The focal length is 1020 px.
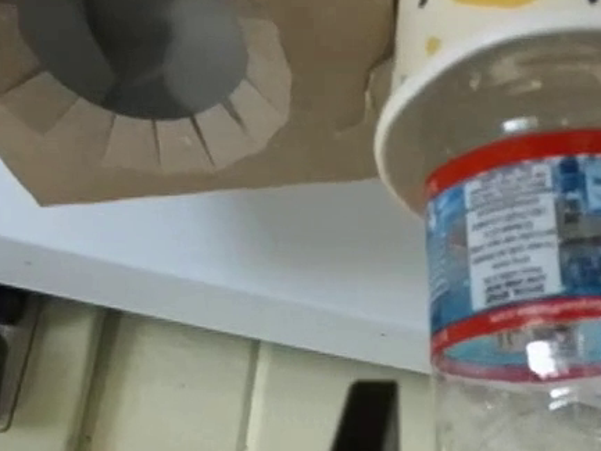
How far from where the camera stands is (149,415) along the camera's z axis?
0.415 meters

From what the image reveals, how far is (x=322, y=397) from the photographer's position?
434 mm

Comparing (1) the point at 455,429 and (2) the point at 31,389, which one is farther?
(2) the point at 31,389

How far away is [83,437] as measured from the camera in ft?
1.328

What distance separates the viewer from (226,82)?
0.972ft

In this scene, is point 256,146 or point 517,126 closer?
point 517,126

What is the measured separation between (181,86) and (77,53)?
29 mm

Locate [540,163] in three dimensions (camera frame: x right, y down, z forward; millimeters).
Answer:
(47, -13, 198)

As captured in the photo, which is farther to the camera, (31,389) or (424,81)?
(31,389)

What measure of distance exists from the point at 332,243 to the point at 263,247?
2.7 centimetres

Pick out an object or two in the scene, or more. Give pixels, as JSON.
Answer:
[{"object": "water bottle", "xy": [572, 253]}]

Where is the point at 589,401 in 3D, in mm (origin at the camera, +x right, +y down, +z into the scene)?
(55, 33, 186)

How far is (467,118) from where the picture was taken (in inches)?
8.20

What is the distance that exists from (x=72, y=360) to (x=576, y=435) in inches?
10.41

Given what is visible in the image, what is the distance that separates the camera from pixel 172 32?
0.961 ft

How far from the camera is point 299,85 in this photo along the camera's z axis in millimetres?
272

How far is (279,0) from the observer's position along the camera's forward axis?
0.251 metres

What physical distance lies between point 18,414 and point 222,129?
0.533 feet
